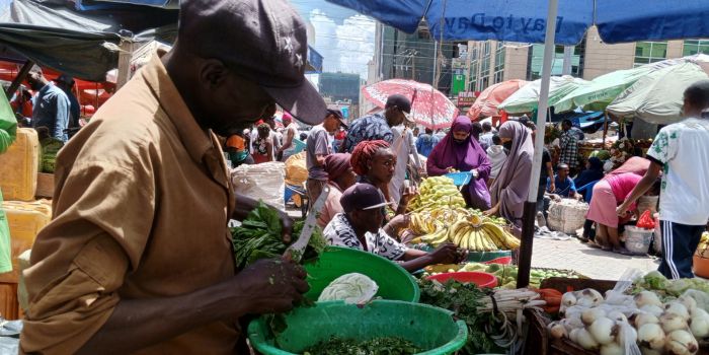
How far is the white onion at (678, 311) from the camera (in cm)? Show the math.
Endpoints: (665, 307), (689, 314)
True size ≈ 10.5 cm
Size in pixels = sqrt((689 - 665)^2 + (314 - 307)^2) = 25 px
Focal length ≈ 500 px
Distance from the camera = focal length * true size / size in pixels = 500 * 10.5 / 25 = 210.0 cm
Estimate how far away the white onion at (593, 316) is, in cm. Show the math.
Endpoints: (582, 322), (604, 310)
True size ≈ 10.3 cm
Size in pixels = sqrt((604 - 582)^2 + (322 - 310)^2) = 25 px
Distance from the camera = focal length * true size / size in pixels = 500 * 10.3 / 25 = 206.0 cm
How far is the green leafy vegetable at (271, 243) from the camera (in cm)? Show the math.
Endpoints: (231, 239), (324, 239)
True size ≈ 31.0 cm
Size in pixels = 324 - 231 = 93 px
Distance from the camera = focal length * true size / size in pixels = 500 * 31.0 / 93 = 166.7 cm
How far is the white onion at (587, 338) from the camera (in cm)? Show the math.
Endpoints: (579, 328), (597, 349)
True size ≈ 10.8 cm
Size in pixels = sqrt((597 - 579)^2 + (349 - 328)^2) = 28 px
Distance from the camera = focal length * true size / size in pixels = 500 * 10.8 / 28 = 192.9 cm
